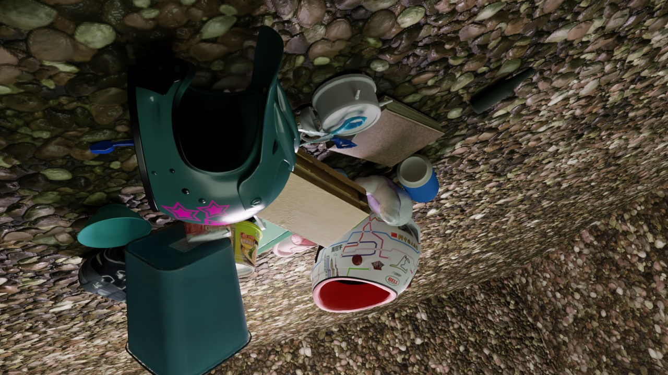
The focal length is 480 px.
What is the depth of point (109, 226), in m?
0.839
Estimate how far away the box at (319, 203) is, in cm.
85.3
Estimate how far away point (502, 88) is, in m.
0.882
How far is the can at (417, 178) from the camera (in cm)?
110.6
